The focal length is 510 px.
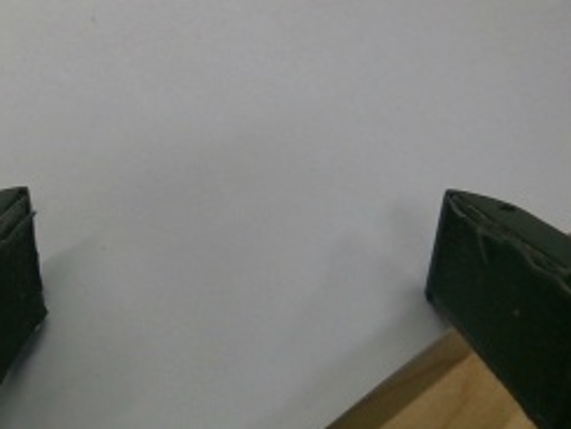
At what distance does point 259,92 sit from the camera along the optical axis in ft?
0.47

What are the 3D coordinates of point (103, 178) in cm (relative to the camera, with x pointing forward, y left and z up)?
(10.7, 4.0, 0.8)

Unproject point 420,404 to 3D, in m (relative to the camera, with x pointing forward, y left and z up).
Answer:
(0.115, -0.029, -0.041)

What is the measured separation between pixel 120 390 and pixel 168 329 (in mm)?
14

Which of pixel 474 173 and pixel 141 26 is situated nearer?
pixel 474 173

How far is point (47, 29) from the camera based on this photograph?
0.14m

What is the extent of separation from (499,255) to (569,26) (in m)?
0.13

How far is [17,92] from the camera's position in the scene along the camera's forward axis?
12.9cm

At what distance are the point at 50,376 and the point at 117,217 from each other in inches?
1.51

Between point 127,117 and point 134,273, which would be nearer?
point 134,273

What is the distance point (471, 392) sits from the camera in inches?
4.66

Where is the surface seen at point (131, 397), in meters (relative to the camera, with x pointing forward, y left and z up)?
(0.084, 0.027, -0.032)

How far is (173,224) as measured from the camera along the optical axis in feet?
0.36

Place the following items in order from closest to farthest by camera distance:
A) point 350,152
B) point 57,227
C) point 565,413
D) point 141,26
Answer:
point 565,413 → point 57,227 → point 350,152 → point 141,26

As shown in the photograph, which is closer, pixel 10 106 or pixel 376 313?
pixel 376 313

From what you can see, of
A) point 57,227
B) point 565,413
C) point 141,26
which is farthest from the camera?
point 141,26

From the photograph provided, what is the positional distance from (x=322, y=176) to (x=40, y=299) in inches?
2.56

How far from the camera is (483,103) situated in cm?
15.3

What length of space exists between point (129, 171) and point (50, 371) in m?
0.05

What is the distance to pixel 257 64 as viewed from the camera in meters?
0.15

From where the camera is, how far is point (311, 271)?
0.339 ft

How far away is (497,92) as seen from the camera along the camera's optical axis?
158 mm

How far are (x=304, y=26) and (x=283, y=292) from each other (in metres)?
0.10
